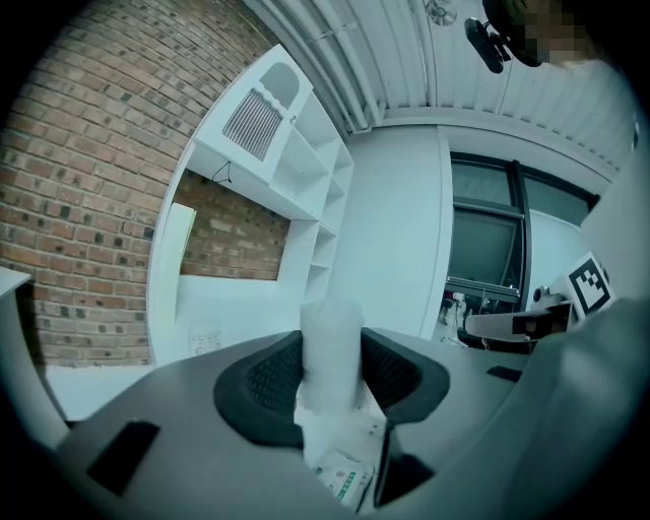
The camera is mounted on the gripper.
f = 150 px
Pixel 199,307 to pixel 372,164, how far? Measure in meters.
1.719 metres
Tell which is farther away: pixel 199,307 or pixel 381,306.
pixel 381,306
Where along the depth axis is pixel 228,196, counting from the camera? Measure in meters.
0.648 metres
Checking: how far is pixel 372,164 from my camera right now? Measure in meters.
1.363 metres
